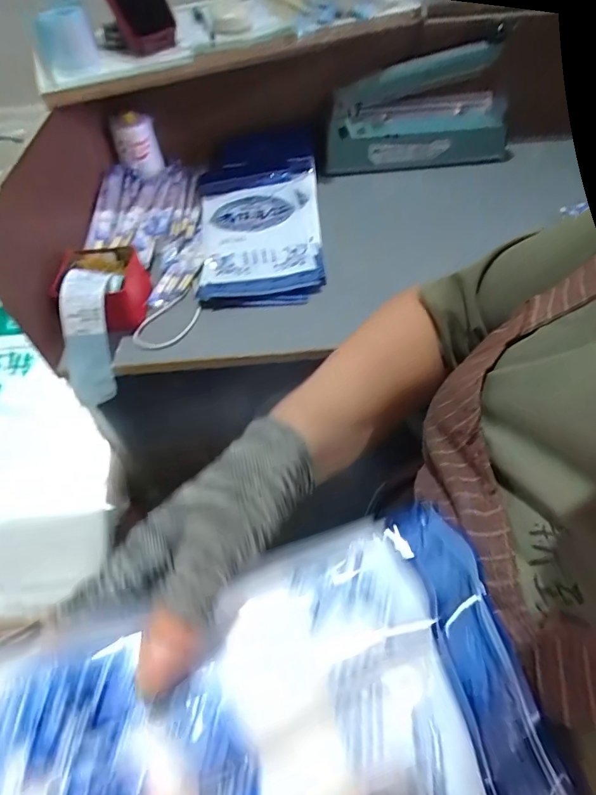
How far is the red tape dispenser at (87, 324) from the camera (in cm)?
59.3
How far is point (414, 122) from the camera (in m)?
0.751
